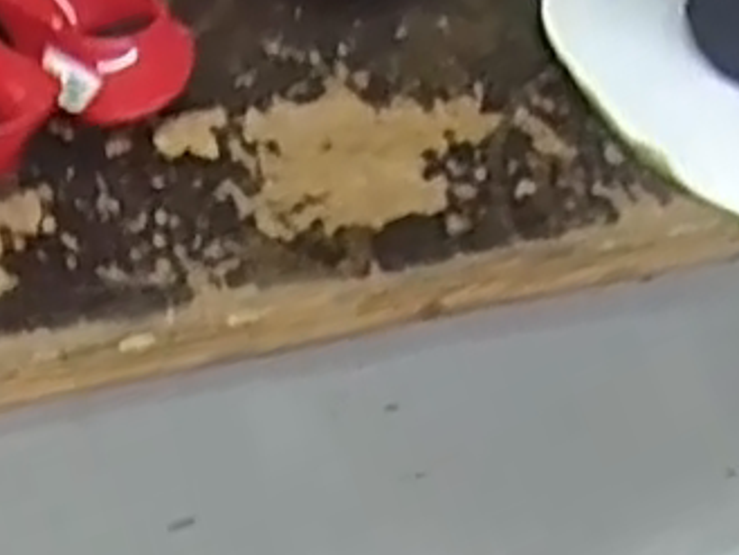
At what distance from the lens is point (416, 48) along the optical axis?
409mm

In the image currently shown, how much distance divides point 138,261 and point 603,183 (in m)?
0.121

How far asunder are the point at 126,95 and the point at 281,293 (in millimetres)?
67

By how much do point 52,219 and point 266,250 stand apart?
0.051 metres

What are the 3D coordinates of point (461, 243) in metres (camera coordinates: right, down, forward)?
(0.022, -0.008, 0.358)

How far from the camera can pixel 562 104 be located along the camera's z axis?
39.7 centimetres

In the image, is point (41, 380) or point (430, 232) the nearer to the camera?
point (41, 380)

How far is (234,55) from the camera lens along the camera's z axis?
396mm

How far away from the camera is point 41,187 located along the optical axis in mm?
352

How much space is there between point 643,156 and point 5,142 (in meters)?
0.162

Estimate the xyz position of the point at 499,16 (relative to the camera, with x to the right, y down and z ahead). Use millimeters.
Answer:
(37, -74, 421)

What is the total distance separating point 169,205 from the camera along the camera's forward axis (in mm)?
352

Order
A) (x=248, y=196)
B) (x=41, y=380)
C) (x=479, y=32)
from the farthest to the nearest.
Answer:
1. (x=479, y=32)
2. (x=248, y=196)
3. (x=41, y=380)

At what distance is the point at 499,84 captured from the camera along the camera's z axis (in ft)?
1.314

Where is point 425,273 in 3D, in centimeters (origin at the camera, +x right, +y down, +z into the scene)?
(1.3, -0.1, 34.9)

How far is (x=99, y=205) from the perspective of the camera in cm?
35.0

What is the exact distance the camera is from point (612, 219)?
371 mm

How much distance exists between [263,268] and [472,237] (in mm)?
53

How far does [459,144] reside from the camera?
38.2 centimetres

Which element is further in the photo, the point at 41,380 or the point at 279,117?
the point at 279,117

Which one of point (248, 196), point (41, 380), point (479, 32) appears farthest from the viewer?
point (479, 32)

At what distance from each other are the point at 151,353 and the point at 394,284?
0.059 m
